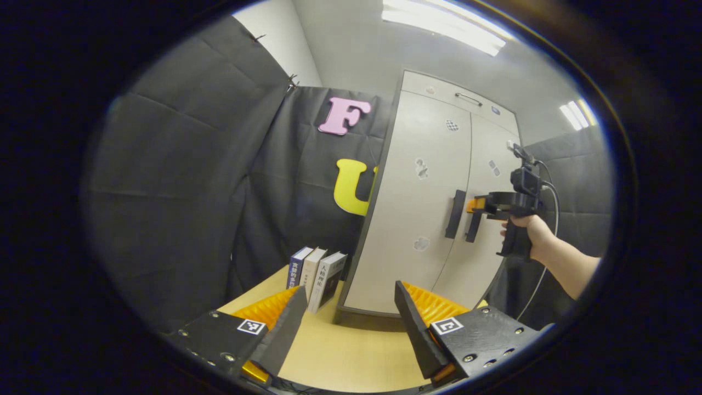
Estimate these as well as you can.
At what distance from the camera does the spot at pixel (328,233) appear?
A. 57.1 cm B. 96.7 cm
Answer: B
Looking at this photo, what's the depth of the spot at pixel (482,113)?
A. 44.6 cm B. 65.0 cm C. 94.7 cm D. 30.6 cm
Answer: A
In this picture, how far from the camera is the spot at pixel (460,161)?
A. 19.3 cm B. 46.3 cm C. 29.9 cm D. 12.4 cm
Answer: B
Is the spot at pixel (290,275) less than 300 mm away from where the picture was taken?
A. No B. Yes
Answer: A
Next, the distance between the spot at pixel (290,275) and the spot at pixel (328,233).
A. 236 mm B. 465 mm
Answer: B
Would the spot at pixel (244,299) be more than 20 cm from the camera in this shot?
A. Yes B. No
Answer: A
